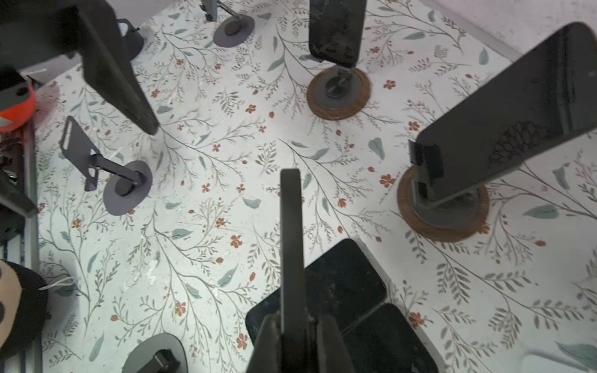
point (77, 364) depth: 35.9 cm
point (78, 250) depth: 42.6 cm
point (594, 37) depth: 16.7 cm
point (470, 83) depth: 37.3 cm
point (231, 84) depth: 48.4 cm
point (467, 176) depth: 23.0 cm
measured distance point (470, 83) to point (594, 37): 21.7 cm
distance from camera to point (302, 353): 8.4 cm
